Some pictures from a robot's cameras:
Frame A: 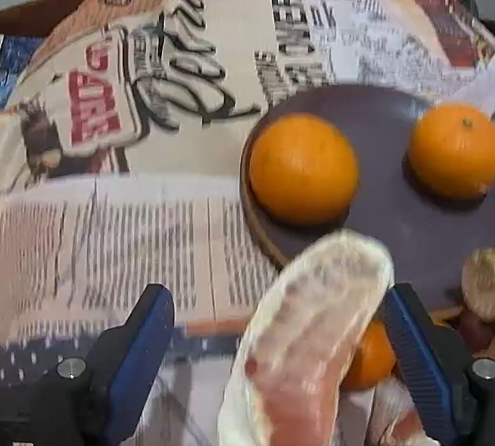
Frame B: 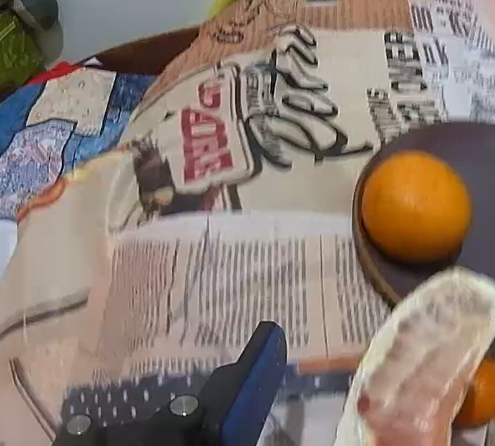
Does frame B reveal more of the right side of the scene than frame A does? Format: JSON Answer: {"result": "no"}
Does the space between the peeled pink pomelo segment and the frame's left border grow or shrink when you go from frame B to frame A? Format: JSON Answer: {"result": "shrink"}
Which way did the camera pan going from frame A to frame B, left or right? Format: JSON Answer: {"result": "left"}
